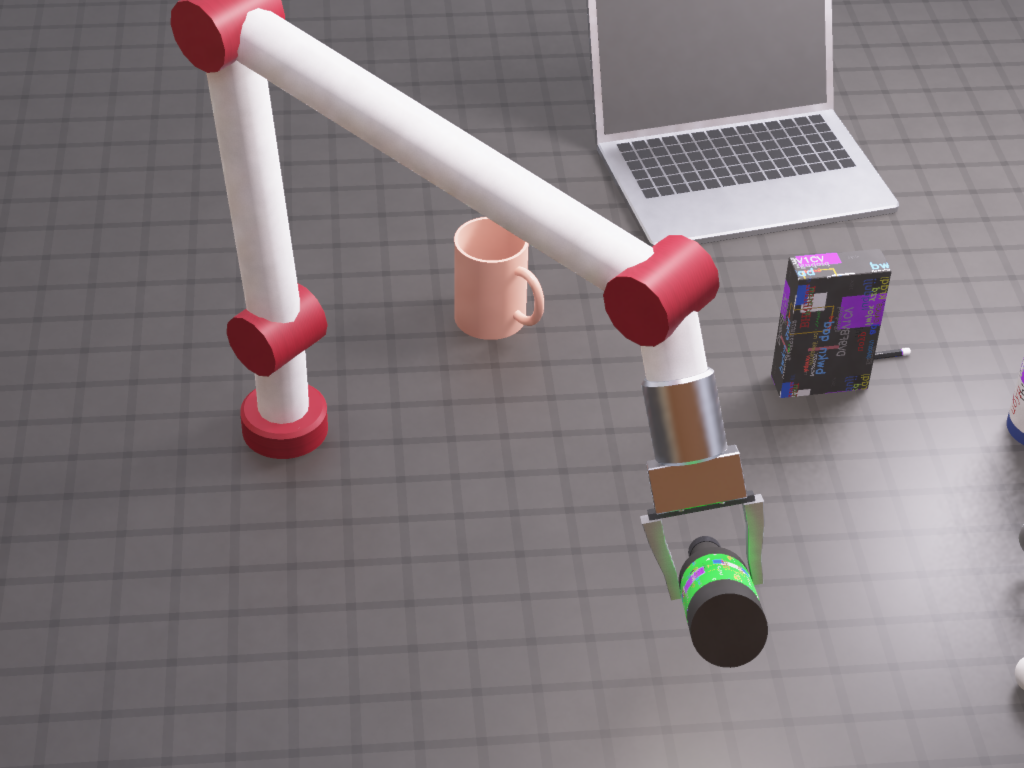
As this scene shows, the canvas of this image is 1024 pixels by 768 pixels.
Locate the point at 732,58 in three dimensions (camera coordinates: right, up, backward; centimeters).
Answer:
(26.5, 39.1, -227.0)

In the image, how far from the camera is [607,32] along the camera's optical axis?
221.9cm

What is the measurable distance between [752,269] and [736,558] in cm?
60.5

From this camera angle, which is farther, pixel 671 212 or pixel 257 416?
pixel 671 212

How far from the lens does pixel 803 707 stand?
5.437ft

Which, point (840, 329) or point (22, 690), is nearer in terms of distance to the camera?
point (22, 690)

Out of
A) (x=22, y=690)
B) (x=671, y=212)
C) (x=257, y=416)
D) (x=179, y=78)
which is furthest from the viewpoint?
(x=179, y=78)

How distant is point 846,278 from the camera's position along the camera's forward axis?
185.6cm

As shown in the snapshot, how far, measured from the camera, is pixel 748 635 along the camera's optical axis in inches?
57.60

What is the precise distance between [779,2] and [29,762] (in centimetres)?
125.6

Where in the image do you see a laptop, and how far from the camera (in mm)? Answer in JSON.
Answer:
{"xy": [725, 118], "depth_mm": 2294}

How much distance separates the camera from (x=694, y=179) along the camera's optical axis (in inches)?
87.04

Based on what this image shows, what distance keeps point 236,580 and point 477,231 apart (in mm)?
479

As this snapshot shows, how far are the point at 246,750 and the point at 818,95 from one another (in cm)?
114.2

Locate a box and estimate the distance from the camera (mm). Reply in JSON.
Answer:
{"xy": [829, 322], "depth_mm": 1892}

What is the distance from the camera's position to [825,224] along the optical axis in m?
2.174

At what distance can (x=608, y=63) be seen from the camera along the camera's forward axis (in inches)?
87.87

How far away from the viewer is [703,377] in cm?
152.2

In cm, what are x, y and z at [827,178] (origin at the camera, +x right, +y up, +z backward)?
(37.1, 24.1, -222.0)
